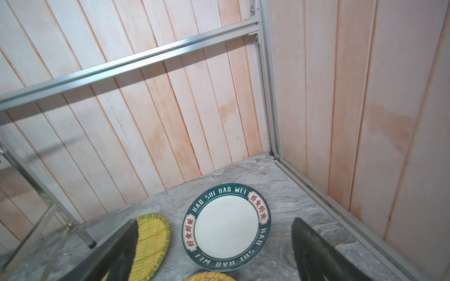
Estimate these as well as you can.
**Question:** Should a rope on the yellow woven plate at pixel (150, 243) be pulled leftwards to centre it in the frame?
**Answer:** no

**Question:** If you guide a person facing the camera toward the yellow woven plate at pixel (150, 243) by clock directions, with 12 straight ahead, is it closer to 3 o'clock or 9 o'clock?
**Answer:** 3 o'clock

